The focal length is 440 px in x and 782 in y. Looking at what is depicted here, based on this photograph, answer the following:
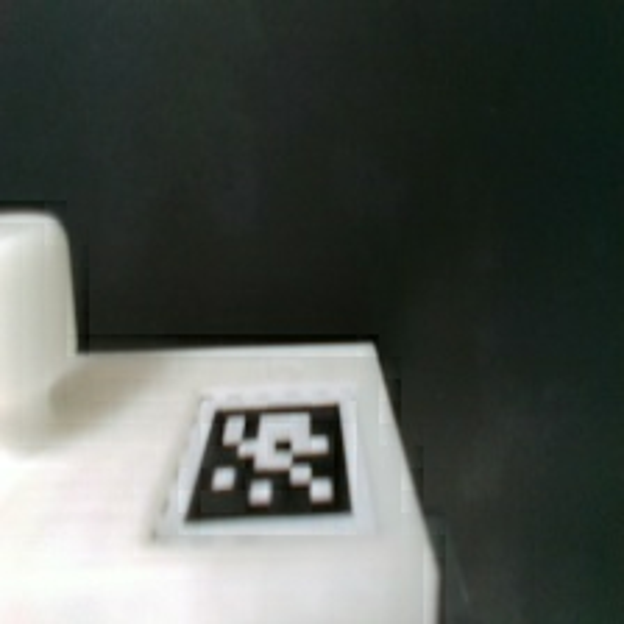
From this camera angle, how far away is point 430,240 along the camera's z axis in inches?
3.98

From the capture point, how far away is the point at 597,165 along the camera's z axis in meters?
0.100

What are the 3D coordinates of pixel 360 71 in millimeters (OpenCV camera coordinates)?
(10, -29, 95)

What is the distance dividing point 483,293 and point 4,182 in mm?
109

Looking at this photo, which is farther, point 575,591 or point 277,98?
point 575,591

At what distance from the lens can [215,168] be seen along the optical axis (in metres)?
0.097

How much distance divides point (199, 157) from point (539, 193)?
7.6 cm

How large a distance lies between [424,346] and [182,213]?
0.193ft

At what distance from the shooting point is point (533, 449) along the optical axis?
11.0cm

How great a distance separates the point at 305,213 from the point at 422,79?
0.099ft

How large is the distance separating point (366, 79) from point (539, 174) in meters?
0.041

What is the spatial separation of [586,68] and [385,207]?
0.046 meters

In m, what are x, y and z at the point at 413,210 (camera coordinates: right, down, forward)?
(0.022, -0.012, 0.100)

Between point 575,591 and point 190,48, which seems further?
point 575,591

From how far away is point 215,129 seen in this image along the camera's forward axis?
3.78 inches

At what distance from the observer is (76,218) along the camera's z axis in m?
0.098

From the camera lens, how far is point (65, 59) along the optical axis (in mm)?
93

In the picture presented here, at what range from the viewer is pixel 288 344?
10.4 centimetres

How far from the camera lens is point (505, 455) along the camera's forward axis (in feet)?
0.360

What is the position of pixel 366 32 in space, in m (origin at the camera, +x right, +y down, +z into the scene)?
(0.011, -0.033, 0.094)
